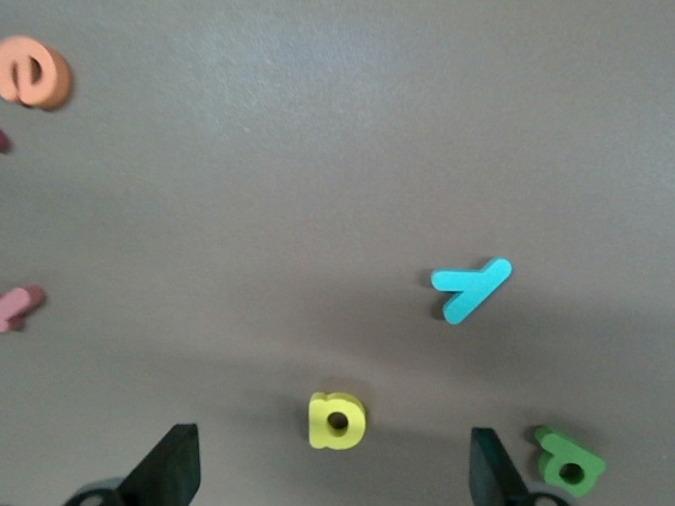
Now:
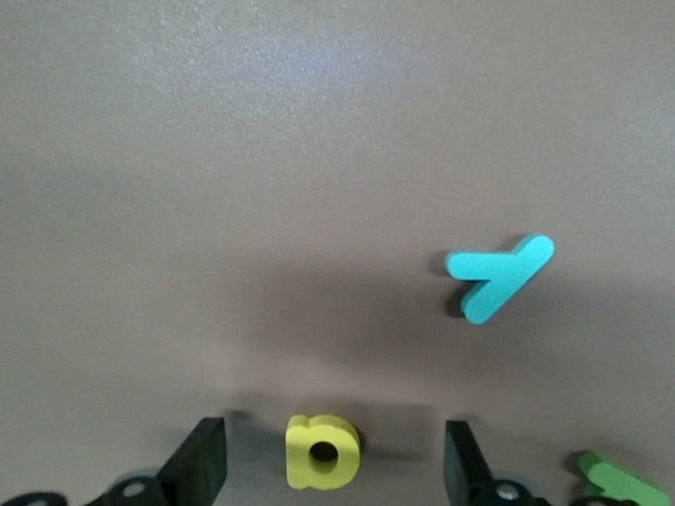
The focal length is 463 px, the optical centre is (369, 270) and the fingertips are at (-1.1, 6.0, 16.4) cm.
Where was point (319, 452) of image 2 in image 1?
[334, 420]
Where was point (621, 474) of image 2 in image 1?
[568, 443]
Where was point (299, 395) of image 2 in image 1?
[317, 376]
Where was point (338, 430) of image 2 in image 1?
[348, 403]
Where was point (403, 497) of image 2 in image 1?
[399, 455]
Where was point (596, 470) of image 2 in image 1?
[547, 440]
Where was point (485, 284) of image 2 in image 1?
[460, 294]
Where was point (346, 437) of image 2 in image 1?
[355, 409]
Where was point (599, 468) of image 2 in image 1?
[549, 438]
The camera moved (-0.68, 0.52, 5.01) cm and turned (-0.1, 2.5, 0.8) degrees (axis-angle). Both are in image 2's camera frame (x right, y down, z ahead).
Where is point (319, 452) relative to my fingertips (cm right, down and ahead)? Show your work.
Match in image 1: (334, 420)
Lens distortion: small
Without the rotation = (334, 420) rotated by (0.1, -2.5, -0.8) degrees = (316, 420)
Shift in y = 420 - 452 = -32 px
Pixels from centre = 420 - 270 = 150 px
Depth = (focal length * move down - pixels from centre * move ahead) / shift = (463 * 0.52 - 150 * 5.01) / (-32) = (240.76 - 751.5) / (-32) = -510.74 / (-32) = 16.0 cm
Right of the camera = (x - centre x) * depth / focal length = (319 - 369) * 16.0 / 463 = -1.7 cm
Down from the camera = (y - centre y) * depth / focal length = (452 - 270) * 16.0 / 463 = 6.3 cm
Offset = (right, down, depth) - fingertips = (-1.7, 6.3, 16.0) - (-1.1, 6.0, 16.4) = (-0.6, 0.3, -0.4) cm
Between the fingers? yes
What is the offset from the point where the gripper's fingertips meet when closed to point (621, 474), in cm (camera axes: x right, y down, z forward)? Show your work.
Match in image 1: (568, 443)
Lens distortion: small
Without the rotation = (568, 443) rotated by (0.1, -2.5, -0.8) degrees = (547, 436)
Shift in x = 547 - 621 = -74 px
Pixels from centre = 547 - 369 = 178 px
Depth = (focal length * move right - pixels from centre * move ahead) / shift = (463 * (-0.68) - 178 * 5.01) / (-74) = (-314.84 - 891.78) / (-74) = -1206.62 / (-74) = 16.3 cm
Right of the camera: about 9.0 cm
Down from the camera: about 7.3 cm
Offset = (right, down, depth) - fingertips = (9.0, 7.3, 16.3) - (-1.1, 6.0, 16.4) = (10.1, 1.3, -0.1) cm
Between the fingers? no
